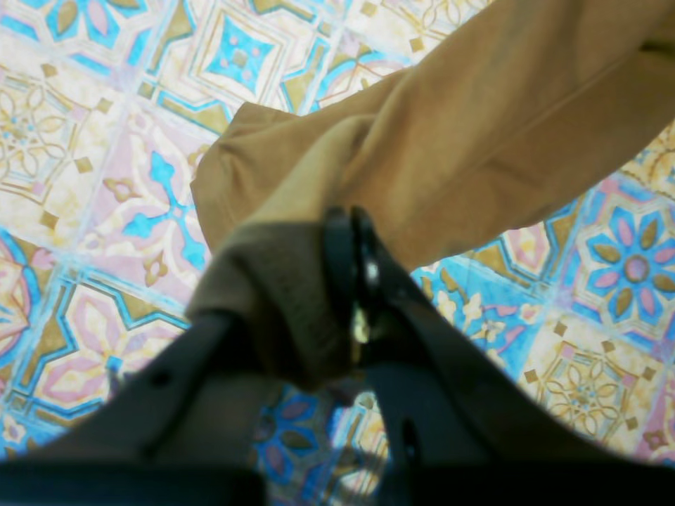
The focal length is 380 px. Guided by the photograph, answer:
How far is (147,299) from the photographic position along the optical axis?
0.21 metres

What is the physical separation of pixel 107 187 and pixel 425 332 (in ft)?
0.67

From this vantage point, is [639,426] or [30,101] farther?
[639,426]

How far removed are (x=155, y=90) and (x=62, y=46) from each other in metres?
0.05

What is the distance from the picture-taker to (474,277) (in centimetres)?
23.6

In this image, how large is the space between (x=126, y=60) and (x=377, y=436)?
26.0cm

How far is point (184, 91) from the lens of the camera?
0.21 m

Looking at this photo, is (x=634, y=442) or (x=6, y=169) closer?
(x=6, y=169)

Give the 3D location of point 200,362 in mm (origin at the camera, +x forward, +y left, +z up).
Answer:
(70, 25, -20)

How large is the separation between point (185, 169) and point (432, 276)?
0.16 m

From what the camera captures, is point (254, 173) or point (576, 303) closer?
point (254, 173)

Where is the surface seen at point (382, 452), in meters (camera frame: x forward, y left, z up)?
(0.233, -0.027, -0.123)

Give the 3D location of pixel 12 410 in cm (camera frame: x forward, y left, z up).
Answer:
(20.7, 18.2, -8.8)

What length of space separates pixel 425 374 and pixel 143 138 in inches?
8.10

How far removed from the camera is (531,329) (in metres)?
0.24

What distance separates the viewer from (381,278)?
9.4 cm

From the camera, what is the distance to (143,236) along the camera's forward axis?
21.2cm

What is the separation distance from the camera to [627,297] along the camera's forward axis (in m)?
0.25

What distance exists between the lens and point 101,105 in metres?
0.21

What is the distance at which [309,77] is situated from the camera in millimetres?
219

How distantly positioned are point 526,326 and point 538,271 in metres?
0.04
